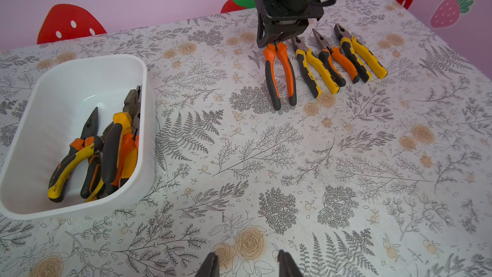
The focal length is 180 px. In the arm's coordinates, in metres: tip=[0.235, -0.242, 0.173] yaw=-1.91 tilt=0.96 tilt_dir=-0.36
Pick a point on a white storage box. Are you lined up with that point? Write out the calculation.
White storage box: at (84, 84)
Going straight down, the gripper lands at: (251, 258)
Offset right in the image ~ -0.284 m
Offset up in the image ~ 0.249 m
Image right, in the arm's axes = (cos(yaw), sin(yaw)) = (cos(-1.91), sin(-1.91)) = (-0.333, -0.943)
Image up, in the arm's axes = (-sin(yaw), cos(yaw)) = (0.943, -0.333)
Move = offset right * image right + offset up * image up = -0.284 * (-0.333, -0.943) + 0.249 * (0.943, -0.333) = (0.329, 0.185) m
Target = tip + move = (0.235, -0.242) + (0.329, 0.185) = (0.564, -0.057) m
Distance to move = sqrt(0.329**2 + 0.185**2) = 0.377 m
Lined up (within 0.02 m)? 0.377 >= 0.02, so no
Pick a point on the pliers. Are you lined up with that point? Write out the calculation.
Pliers: at (275, 50)
Going straight down, the gripper lands at: (251, 258)
Offset right in the image ~ 0.040 m
Offset up in the image ~ 0.289 m
Image right, in the arm's axes = (cos(yaw), sin(yaw)) = (cos(-1.91), sin(-1.91)) = (-0.333, -0.943)
Image up, in the arm's axes = (-sin(yaw), cos(yaw)) = (0.943, -0.333)
Move = offset right * image right + offset up * image up = 0.040 * (-0.333, -0.943) + 0.289 * (0.943, -0.333) = (0.259, -0.134) m
Target = tip + move = (0.235, -0.242) + (0.259, -0.134) = (0.494, -0.376) m
Distance to move = sqrt(0.259**2 + (-0.134)**2) = 0.292 m
Lined up (within 0.02 m)? 0.292 >= 0.02, so no
